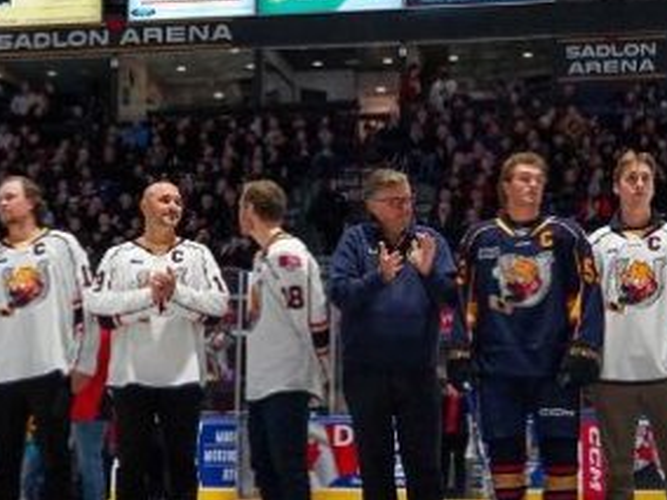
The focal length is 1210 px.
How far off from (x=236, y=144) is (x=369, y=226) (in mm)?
17618

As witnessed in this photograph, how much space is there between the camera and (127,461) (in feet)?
16.1

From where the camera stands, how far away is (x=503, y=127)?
2147cm

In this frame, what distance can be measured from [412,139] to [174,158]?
14.9 ft

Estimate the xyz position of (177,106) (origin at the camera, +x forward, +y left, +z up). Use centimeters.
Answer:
(2695, 336, 308)

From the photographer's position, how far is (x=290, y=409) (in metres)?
4.89

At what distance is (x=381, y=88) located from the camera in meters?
26.3

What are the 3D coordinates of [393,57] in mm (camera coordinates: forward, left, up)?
(26012, -1310, 4045)

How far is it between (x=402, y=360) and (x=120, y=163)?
1902 cm

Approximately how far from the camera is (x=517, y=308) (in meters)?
4.66

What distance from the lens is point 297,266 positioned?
16.3 ft

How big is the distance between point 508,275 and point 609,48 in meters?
18.2

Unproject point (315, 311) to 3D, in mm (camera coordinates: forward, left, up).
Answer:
(4951, 65, -253)

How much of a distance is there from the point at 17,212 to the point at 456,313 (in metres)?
1.94

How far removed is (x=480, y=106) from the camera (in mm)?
22483

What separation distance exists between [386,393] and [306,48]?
1981cm

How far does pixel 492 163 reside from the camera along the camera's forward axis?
66.4 ft

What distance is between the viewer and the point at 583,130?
21.0 meters
